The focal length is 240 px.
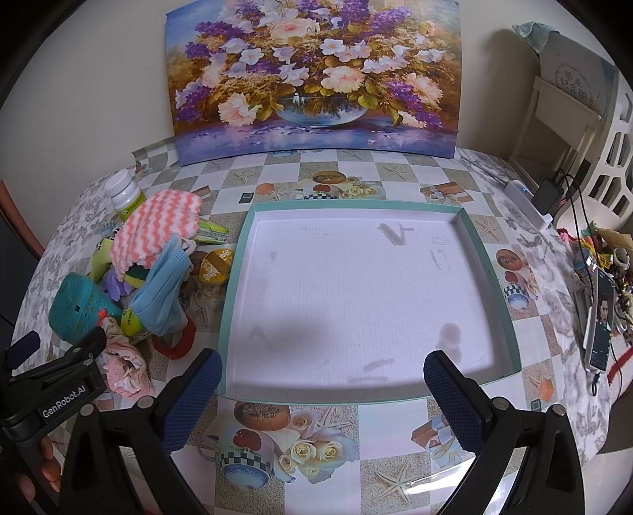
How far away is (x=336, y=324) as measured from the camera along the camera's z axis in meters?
0.235

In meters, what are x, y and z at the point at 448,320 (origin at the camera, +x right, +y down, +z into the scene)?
(0.136, 0.044, 0.232)

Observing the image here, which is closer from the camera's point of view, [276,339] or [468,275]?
[276,339]

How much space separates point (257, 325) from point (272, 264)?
0.075 meters

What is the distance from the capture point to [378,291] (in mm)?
254

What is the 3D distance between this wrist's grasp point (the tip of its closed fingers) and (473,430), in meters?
0.089

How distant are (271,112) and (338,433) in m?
0.495

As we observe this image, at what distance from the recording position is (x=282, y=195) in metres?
0.346

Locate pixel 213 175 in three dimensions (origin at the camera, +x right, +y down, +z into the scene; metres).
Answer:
(-0.201, -0.193, 0.392)

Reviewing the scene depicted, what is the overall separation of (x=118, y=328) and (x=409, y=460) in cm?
32.3

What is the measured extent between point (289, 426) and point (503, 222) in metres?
0.428

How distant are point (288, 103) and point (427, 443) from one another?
1.747 ft

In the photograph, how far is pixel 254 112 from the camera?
1.205 feet

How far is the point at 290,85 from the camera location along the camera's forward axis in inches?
13.20

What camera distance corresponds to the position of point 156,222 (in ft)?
0.714

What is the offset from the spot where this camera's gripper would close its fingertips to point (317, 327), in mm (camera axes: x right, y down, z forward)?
(-4, 10, 104)

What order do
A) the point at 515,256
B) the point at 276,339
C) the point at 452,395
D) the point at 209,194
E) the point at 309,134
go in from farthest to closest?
the point at 309,134 > the point at 209,194 > the point at 515,256 > the point at 276,339 > the point at 452,395

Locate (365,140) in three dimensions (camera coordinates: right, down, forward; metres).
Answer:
(0.086, -0.265, 0.407)

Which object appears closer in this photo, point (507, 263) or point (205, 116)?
point (507, 263)

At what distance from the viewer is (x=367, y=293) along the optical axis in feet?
0.826

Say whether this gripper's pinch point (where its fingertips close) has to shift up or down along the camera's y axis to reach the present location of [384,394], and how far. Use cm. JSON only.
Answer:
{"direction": "down", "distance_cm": 6.8}

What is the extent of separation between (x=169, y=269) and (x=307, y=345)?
14.8 centimetres

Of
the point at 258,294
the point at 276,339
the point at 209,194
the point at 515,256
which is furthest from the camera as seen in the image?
the point at 209,194

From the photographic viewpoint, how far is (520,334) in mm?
218

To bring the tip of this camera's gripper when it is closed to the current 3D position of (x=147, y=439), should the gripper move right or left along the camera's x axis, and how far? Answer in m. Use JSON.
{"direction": "left", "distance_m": 0.050}

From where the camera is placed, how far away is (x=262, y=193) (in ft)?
1.150
